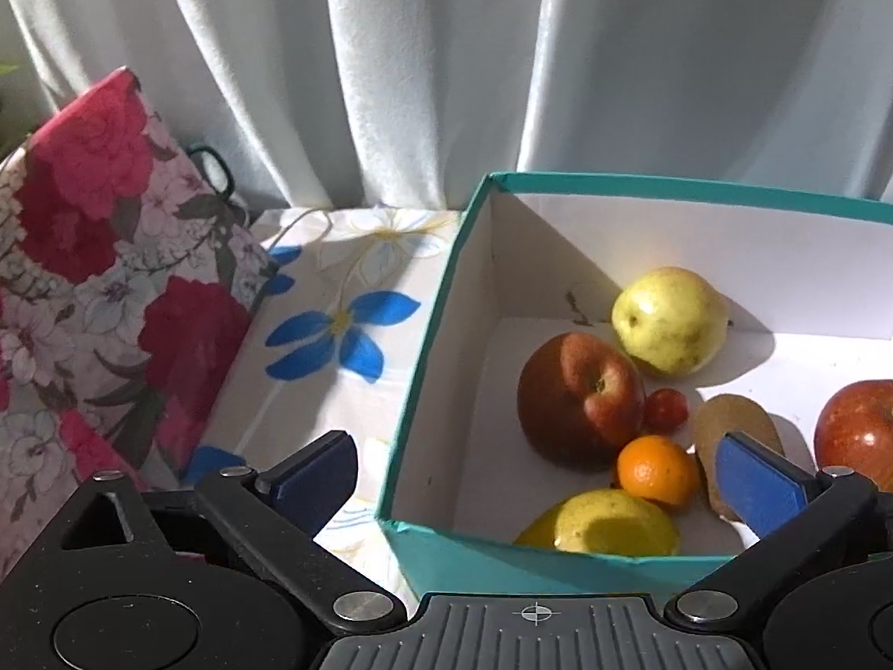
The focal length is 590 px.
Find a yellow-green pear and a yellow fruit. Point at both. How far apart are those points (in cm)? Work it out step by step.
Yellow-green pear: pixel (669, 318), depth ≈ 30.4 cm
Yellow fruit: pixel (600, 521), depth ≈ 21.2 cm
Difference across the image ≈ 8.8 cm
Depth difference = 30.4 − 21.2 = 9.2 cm
Total distance = √(difference across the image² + depth difference²) = √(8.8² + 9.2²) = 12.7 cm
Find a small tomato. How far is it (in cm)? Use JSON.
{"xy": [665, 409], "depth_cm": 30.0}
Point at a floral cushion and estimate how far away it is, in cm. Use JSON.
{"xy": [49, 288], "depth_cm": 23.4}
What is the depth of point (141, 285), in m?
0.287
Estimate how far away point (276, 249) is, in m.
0.444
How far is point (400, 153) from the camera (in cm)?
42.9
